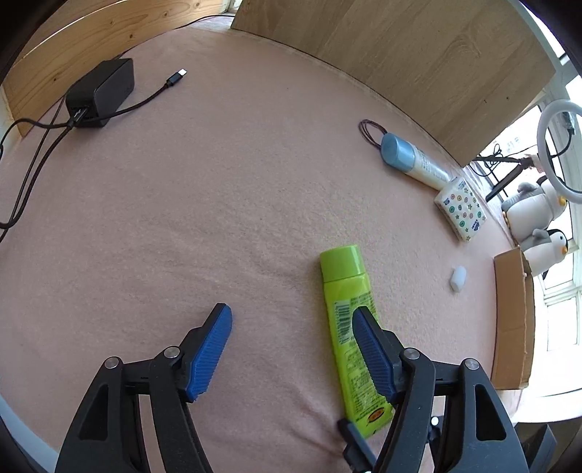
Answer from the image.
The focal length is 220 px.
camera to pixel x=450, y=354 distance pls
1. 0.766m
2. 0.086m
3. 0.369m
4. 0.178m
4
Compared with pixel x=401, y=189, is pixel x=397, y=79 closer to the camera?
1. Yes
2. No
2
Compute the norm of the vector from pixel x=401, y=189 to pixel x=422, y=313.
1. 0.057m
2. 0.086m
3. 0.198m
4. 0.131m
4
Am I right that pixel x=451, y=291 is closer to the camera than pixel x=478, y=266, or not?
1. Yes
2. No
1
I need to know: is pixel x=422, y=313 over 0.075m from the camera?
1. Yes
2. No
1
What depth does the camera see pixel x=253, y=348 at?
1. 0.069m
2. 0.201m
3. 0.344m
4. 0.118m
4
How far off is pixel x=450, y=354 from pixel x=451, y=291?
1. 0.072m
2. 0.109m
3. 0.163m
4. 0.246m
1
